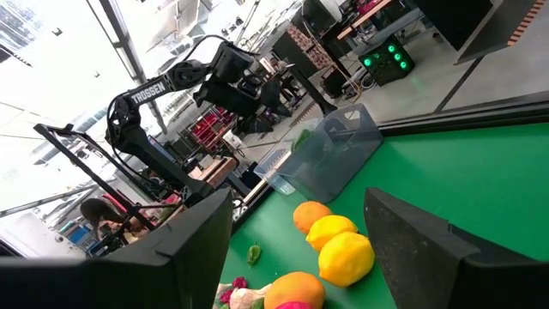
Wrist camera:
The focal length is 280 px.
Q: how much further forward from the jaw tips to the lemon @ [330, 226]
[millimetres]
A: 223
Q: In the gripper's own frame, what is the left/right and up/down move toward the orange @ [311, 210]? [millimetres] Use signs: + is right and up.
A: [50, -185]
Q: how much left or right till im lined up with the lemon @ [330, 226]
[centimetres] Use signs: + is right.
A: 6.6
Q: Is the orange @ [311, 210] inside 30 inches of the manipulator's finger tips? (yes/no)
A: Yes.
